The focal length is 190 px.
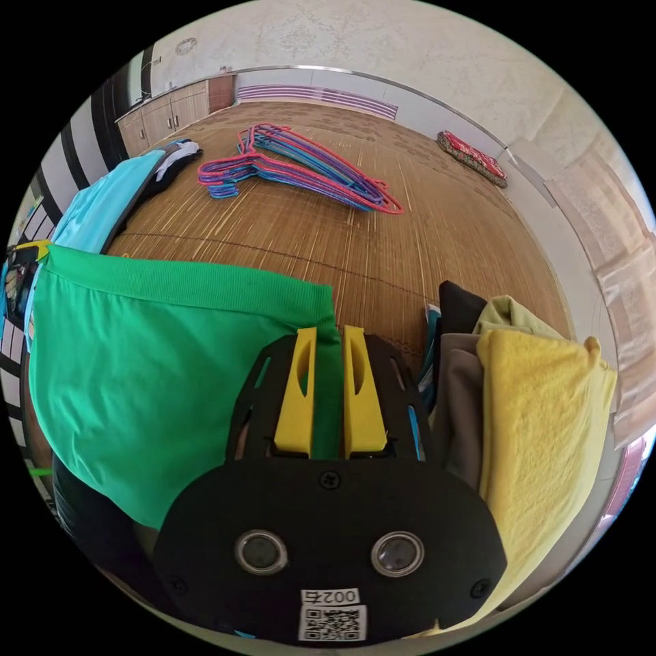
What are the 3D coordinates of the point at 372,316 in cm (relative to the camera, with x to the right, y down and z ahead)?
(5.9, -2.3, 26.4)

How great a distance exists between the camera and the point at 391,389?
0.08 meters

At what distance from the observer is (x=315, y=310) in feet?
0.72

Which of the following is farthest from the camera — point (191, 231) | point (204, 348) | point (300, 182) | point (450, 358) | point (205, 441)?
point (300, 182)

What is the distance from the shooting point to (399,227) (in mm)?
353

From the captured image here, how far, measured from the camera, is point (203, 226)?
0.26 meters

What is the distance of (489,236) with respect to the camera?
18.78 inches

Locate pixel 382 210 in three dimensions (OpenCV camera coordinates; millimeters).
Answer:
(82, -193, 262)

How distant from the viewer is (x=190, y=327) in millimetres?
189

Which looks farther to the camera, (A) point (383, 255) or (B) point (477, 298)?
(A) point (383, 255)

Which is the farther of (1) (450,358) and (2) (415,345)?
(2) (415,345)

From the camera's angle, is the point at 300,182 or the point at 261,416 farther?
the point at 300,182

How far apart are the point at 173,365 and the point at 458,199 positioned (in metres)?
0.92

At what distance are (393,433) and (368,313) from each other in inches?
8.44

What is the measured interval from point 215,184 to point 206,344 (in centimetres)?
28.3

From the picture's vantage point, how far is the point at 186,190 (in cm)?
28.7

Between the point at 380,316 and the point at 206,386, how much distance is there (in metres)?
0.24

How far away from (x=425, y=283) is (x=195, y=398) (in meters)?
0.38

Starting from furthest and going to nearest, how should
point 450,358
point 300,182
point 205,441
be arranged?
point 300,182
point 205,441
point 450,358

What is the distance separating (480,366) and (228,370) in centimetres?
21.9

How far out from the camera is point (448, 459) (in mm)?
86

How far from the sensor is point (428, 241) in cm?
36.2

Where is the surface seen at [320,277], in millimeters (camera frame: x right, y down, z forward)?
(-14, -79, 269)
